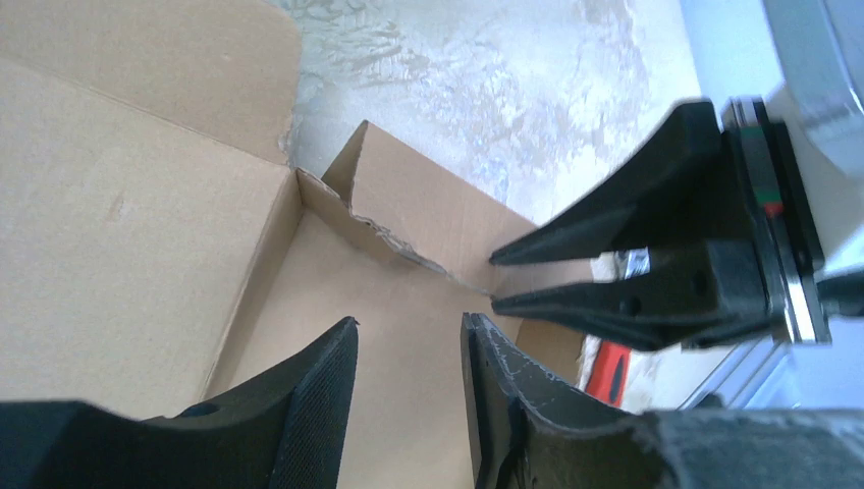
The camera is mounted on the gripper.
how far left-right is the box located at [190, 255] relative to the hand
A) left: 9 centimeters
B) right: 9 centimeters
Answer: A
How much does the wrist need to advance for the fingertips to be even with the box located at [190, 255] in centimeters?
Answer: 3 centimeters
